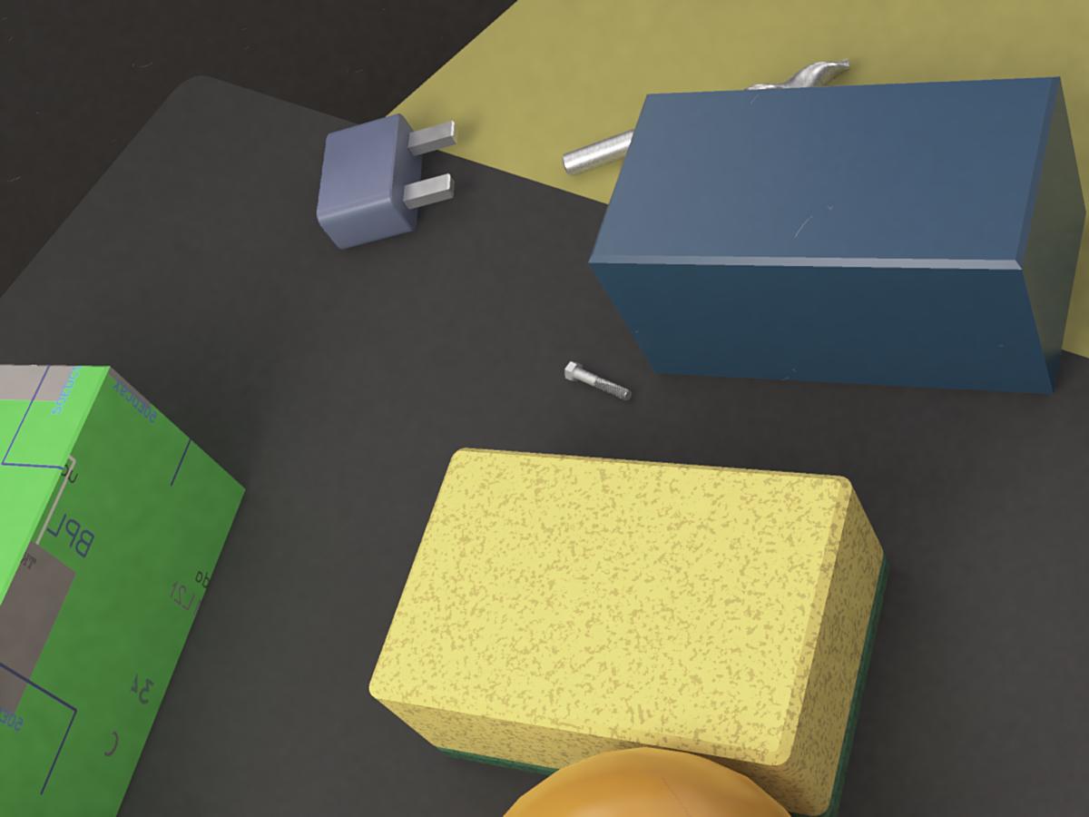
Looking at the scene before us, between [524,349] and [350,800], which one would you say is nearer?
[350,800]

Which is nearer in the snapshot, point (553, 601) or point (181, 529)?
point (553, 601)

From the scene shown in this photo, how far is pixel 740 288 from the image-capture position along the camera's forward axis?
364mm

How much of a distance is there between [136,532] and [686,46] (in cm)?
21.9

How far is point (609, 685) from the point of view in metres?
0.32

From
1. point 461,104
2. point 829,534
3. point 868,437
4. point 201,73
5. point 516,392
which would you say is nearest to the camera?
point 829,534

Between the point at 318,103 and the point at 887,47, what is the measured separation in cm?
39.4

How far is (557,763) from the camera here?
0.35 meters

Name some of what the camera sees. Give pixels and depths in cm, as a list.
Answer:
- sponge (640,618): 32.9 cm
- bolt (595,380): 41.6 cm

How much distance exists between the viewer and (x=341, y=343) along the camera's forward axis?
466mm

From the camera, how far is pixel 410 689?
1.122 feet

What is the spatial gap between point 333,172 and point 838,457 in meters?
0.19

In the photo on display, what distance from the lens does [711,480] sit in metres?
0.34

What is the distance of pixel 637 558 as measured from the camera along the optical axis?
0.34 metres

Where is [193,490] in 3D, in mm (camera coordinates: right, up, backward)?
(-97, -23, -429)

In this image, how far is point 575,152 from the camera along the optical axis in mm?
461

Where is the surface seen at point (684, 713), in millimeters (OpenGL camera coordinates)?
(28, -61, -313)
